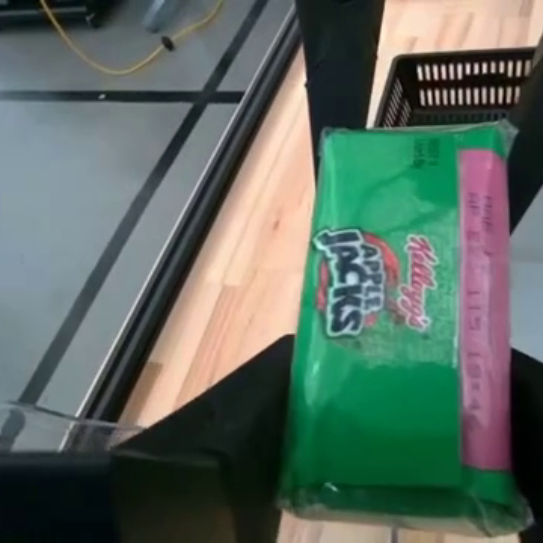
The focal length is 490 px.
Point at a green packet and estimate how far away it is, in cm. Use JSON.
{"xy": [397, 436], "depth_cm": 7.3}
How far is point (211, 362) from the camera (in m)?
0.378
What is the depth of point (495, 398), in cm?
7.5
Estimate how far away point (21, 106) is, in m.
2.299
